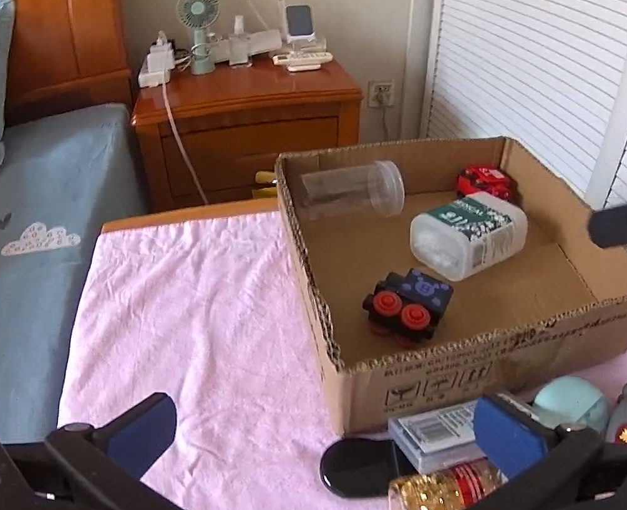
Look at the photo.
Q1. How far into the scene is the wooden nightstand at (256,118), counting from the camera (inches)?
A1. I'd say 36.7 inches.

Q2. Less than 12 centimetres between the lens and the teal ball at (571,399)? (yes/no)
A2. no

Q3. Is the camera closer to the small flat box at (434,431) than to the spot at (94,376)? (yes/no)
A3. yes

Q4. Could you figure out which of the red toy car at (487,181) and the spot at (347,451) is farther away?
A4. Farther: the red toy car at (487,181)

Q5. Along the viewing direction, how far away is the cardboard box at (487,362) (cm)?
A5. Maybe 26.1 centimetres.

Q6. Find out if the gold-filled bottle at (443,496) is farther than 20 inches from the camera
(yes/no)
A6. no

